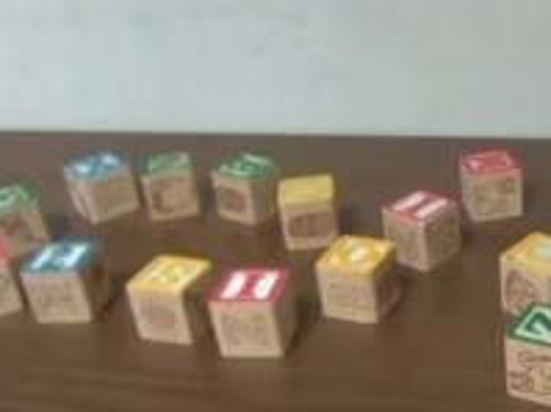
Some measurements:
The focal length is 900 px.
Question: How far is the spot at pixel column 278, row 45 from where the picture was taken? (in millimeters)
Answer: Maybe 647 millimeters.

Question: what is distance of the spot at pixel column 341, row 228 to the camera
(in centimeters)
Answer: Roughly 52.7 centimeters from the viewpoint.

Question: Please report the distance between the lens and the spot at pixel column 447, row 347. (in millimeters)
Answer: That's 402 millimeters.

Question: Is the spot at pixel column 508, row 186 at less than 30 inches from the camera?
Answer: Yep

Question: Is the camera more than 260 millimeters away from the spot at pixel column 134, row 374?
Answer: Yep

